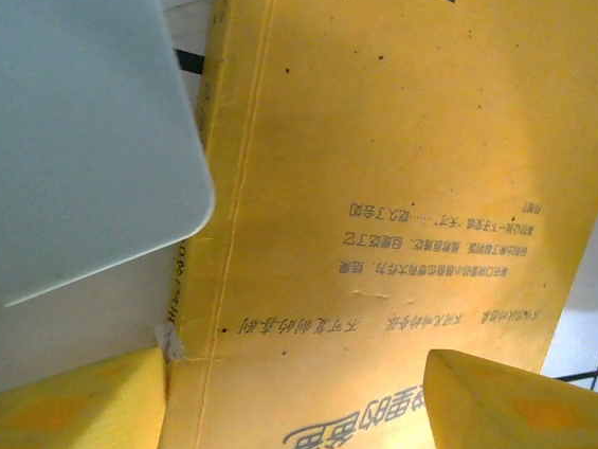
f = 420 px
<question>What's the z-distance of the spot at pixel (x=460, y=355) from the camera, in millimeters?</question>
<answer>Its depth is about 87 mm.</answer>
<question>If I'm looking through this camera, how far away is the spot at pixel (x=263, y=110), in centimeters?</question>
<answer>It's roughly 9 cm from the lens.</answer>
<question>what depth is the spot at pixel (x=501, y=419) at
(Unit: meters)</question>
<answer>0.06 m or so.</answer>
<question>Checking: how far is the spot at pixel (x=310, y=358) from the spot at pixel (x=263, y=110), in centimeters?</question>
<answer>About 6 cm apart.</answer>
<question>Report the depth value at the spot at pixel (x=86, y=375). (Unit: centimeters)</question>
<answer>8 cm from the camera.</answer>
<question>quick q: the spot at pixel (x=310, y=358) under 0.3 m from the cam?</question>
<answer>yes</answer>
